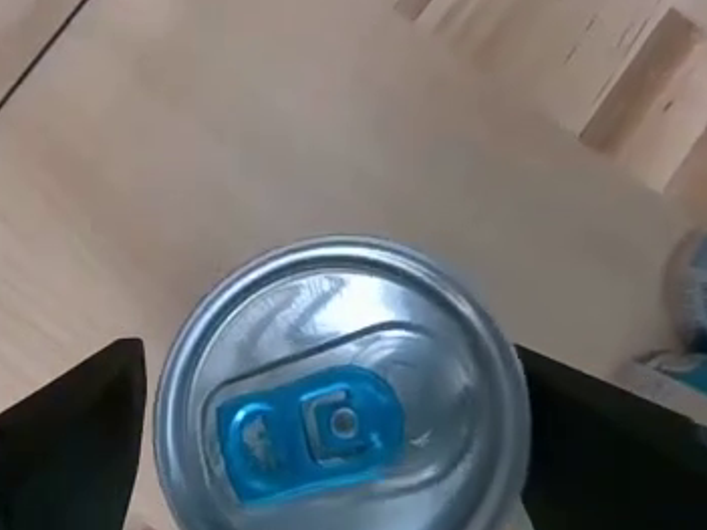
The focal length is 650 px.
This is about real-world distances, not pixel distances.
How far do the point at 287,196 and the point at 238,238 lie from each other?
0.89 inches

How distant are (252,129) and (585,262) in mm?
128

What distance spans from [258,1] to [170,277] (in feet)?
0.34

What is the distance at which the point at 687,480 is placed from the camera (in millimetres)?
68

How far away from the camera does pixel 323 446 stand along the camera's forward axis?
0.279 ft

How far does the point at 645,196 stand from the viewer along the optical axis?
25.2 cm

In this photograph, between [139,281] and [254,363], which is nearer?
[254,363]

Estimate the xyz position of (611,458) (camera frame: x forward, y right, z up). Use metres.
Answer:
(0.079, 0.029, -0.022)

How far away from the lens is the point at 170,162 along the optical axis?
21.9 centimetres

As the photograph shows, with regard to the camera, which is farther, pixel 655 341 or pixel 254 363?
pixel 655 341

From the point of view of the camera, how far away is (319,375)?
0.284ft

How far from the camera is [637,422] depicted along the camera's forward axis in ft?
0.26

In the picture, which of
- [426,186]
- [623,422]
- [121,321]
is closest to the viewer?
[623,422]

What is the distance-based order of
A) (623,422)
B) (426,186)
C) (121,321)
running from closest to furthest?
(623,422) < (121,321) < (426,186)

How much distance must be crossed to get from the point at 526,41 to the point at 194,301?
0.19 m

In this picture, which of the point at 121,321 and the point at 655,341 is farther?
the point at 655,341

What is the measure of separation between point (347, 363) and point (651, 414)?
0.04 metres

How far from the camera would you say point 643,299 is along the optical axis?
248 millimetres

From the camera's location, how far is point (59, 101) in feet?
0.70

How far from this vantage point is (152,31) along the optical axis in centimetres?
22.2

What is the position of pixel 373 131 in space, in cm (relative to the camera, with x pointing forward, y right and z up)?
(23.5, 0.6, 4.8)

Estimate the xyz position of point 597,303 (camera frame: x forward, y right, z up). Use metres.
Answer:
(0.244, 0.086, -0.013)

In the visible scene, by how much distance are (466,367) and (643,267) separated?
7.20 inches
